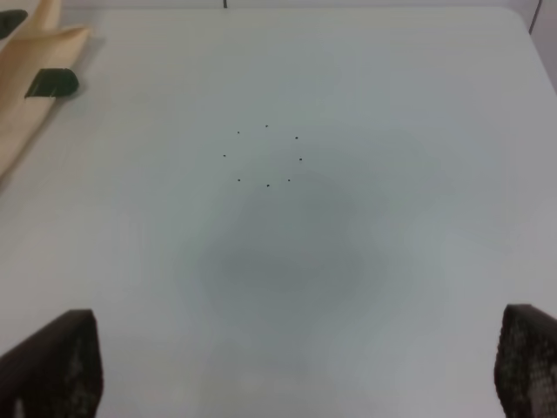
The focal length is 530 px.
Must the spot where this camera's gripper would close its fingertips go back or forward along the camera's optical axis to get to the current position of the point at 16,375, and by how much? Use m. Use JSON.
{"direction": "back", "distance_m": 0.029}

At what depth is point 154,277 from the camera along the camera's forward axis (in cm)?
43.2

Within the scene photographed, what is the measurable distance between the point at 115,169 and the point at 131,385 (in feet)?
0.750

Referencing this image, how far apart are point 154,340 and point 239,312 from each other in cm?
6.6

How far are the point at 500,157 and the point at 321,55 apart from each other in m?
0.254

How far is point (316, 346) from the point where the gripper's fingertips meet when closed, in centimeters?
27.6

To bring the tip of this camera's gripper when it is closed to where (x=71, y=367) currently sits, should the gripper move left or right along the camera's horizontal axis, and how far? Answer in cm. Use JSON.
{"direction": "left", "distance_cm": 4.6}

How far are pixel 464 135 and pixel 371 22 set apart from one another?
0.249 meters

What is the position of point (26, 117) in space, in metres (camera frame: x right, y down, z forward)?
(-0.272, -0.098, 0.573)

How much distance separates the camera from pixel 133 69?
644mm

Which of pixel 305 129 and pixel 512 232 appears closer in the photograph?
pixel 512 232

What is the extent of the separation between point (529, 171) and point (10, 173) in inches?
19.58

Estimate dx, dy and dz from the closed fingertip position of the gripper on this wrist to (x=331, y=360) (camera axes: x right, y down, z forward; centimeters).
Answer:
(3.4, 7.8, 25.8)

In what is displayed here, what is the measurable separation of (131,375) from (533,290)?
1.009 feet

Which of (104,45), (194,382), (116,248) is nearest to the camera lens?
(194,382)

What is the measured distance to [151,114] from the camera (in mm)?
582

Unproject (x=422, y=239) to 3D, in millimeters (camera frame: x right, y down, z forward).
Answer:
(121, 25, 452)

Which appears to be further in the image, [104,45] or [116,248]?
[104,45]

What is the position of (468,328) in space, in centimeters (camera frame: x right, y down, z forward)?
(13.9, 8.8, 39.4)

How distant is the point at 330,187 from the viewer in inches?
19.57

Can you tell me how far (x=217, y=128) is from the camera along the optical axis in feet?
1.844

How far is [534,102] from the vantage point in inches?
22.85

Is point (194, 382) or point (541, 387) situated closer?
point (541, 387)

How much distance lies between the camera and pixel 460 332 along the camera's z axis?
392 mm

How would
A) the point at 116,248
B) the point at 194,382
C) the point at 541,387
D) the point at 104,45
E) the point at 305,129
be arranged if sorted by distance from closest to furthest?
the point at 541,387
the point at 194,382
the point at 116,248
the point at 305,129
the point at 104,45

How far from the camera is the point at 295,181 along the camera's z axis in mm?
504

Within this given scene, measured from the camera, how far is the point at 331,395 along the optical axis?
0.361 metres
